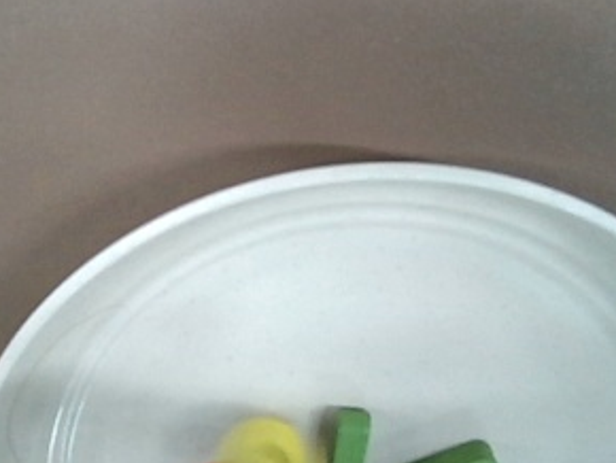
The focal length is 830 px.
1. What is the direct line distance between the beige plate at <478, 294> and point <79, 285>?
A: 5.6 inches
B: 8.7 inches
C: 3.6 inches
C: 3.6 inches
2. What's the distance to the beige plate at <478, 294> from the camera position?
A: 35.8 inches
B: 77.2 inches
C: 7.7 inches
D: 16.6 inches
C: 7.7 inches
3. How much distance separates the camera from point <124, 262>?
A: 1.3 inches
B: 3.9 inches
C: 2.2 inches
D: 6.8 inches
D: 6.8 inches
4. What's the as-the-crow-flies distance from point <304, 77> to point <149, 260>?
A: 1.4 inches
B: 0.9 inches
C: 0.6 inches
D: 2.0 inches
D: 2.0 inches
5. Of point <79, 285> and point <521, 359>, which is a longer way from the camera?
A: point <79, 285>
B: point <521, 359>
B: point <521, 359>
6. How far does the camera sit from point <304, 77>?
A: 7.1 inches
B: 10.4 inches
A: 7.1 inches
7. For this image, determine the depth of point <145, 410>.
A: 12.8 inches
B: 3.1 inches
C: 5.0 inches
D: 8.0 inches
D: 8.0 inches
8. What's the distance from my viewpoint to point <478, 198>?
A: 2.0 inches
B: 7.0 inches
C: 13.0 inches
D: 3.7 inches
B: 7.0 inches
